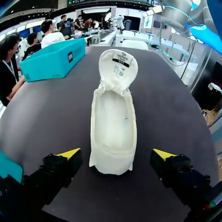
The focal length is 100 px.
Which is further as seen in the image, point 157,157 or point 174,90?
point 174,90

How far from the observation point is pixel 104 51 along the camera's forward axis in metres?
0.15

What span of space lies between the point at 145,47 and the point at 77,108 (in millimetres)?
1416

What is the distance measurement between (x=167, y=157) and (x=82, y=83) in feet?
1.26

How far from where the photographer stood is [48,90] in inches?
13.88

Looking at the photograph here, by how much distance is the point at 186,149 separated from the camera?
20.5 cm

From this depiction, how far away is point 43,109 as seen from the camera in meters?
0.28

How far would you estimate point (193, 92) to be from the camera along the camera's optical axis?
4.679 ft

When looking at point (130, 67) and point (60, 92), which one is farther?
point (60, 92)

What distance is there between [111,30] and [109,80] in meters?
5.86

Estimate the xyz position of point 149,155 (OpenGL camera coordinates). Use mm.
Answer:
(91, -106, -205)

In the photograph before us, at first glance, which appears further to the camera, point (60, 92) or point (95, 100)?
point (60, 92)

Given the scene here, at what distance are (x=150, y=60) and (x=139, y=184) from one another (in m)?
0.74

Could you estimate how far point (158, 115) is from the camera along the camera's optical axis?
283 mm

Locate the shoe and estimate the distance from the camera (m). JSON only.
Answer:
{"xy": [112, 125], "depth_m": 0.231}

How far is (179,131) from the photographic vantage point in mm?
244

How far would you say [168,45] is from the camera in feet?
4.50

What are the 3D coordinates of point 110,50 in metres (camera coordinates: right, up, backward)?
(-0.003, 0.108, -0.152)
